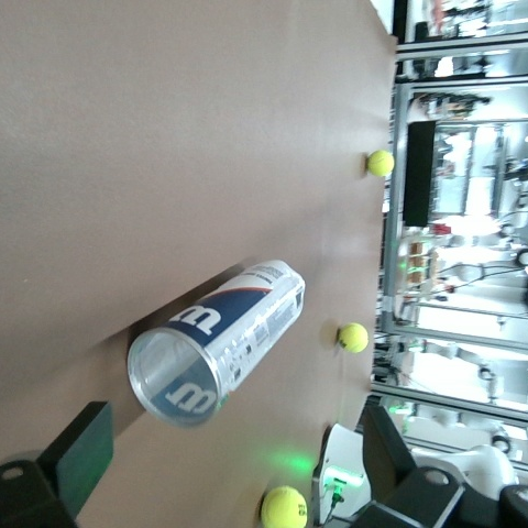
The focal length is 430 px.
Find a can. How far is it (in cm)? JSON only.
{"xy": [217, 341], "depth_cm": 30.1}
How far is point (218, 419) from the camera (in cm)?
45.6
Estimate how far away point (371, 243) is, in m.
1.304
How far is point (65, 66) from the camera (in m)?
0.235
